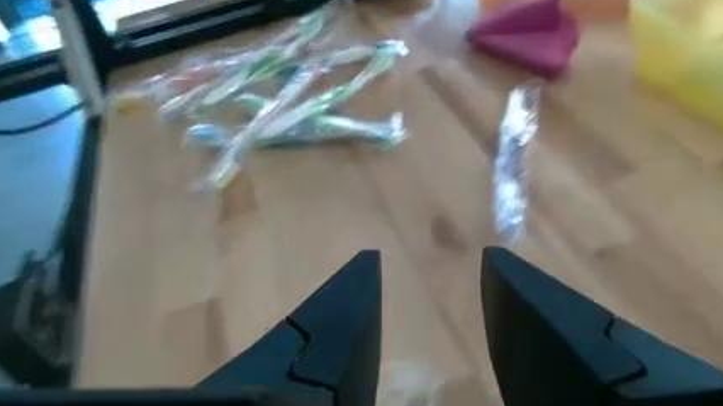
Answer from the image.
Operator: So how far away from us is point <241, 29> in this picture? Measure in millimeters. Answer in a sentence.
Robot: From where the picture was taken, point <241, 29> is about 696 millimeters away.
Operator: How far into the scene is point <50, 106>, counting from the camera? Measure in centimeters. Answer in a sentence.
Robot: The depth of point <50, 106> is 65.3 centimeters.
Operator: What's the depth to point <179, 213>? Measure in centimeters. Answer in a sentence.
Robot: In camera coordinates, point <179, 213> has a depth of 44.7 centimeters.
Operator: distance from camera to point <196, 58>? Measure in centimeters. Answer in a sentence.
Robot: The camera is separated from point <196, 58> by 64.2 centimeters.
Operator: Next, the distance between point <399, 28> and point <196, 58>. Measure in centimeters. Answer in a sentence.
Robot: Point <399, 28> and point <196, 58> sit about 24.1 centimeters from each other.
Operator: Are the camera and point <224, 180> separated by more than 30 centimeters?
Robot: yes
